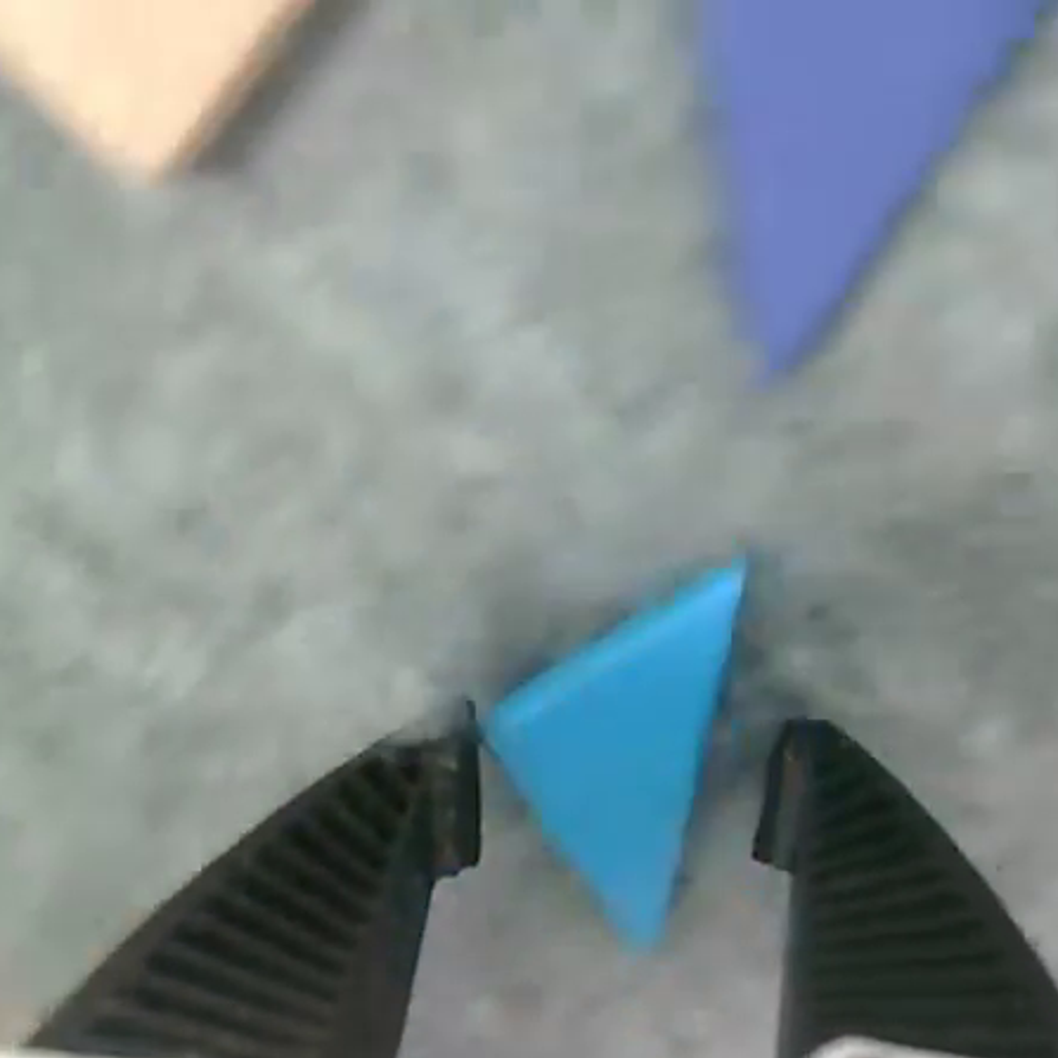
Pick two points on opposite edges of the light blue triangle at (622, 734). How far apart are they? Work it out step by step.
True span ≈ 2.3 cm
Opposite edges: (495, 703), (702, 754)
Span in pixels = √((702 - 495)² + (754 - 703)²) = 213 px
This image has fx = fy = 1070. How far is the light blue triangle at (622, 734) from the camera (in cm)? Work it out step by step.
Depth = focal length · true span / span in pixels = 1070 · 2.3 / 213 = 11.6 cm
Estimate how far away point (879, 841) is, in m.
0.10
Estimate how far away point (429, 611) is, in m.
0.12
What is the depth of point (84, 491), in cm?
11.3
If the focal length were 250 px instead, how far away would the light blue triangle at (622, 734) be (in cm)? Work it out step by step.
Depth = focal length · true span / span in pixels = 250 · 2.3 / 213 = 2.7 cm
